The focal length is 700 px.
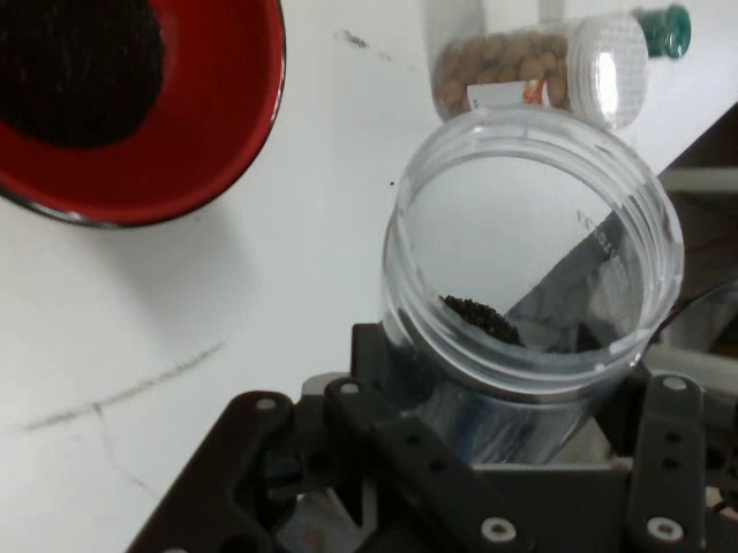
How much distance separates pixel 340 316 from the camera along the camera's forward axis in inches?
17.55

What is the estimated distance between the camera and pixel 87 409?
343 mm

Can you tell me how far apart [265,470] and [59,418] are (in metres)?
0.24

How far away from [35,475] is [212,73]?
0.21 m

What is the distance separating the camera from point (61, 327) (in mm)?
330

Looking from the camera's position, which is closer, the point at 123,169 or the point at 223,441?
the point at 223,441

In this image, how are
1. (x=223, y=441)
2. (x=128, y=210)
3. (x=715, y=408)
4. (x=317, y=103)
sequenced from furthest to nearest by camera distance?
(x=317, y=103) → (x=128, y=210) → (x=715, y=408) → (x=223, y=441)

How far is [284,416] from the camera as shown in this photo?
0.447 ft

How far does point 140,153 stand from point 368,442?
0.24 metres

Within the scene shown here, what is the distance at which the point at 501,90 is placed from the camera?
433mm

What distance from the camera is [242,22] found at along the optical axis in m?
0.32

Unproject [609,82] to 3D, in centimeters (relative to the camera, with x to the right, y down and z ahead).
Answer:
(13.5, -11.0, 39.8)

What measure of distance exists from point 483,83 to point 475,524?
15.14 inches

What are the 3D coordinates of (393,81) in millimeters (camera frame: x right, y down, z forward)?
(15, -126, 450)

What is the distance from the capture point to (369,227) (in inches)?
17.82

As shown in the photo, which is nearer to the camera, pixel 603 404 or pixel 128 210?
pixel 603 404

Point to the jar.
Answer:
[537, 288]

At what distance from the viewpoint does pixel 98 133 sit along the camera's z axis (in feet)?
1.03
